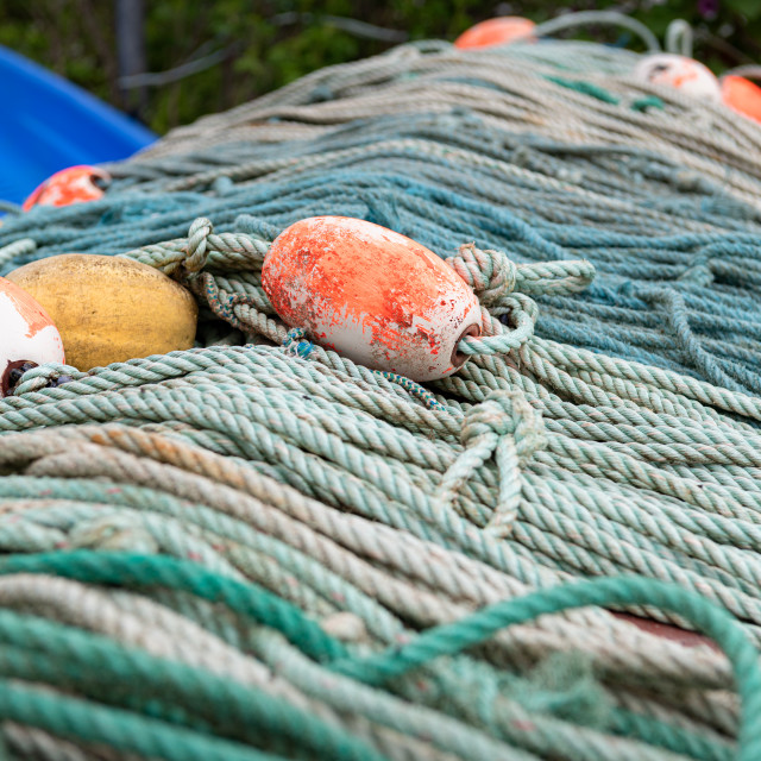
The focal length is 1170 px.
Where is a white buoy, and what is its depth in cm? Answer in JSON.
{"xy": [679, 75], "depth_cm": 138.7}
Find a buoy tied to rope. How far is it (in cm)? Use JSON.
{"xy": [371, 295], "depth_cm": 77.4}
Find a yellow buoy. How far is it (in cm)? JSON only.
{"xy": [111, 308], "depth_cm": 83.1}
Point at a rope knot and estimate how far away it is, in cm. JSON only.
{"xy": [498, 442], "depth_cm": 72.7}
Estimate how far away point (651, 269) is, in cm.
98.8
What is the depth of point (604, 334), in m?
0.90
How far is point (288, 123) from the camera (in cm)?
140.4
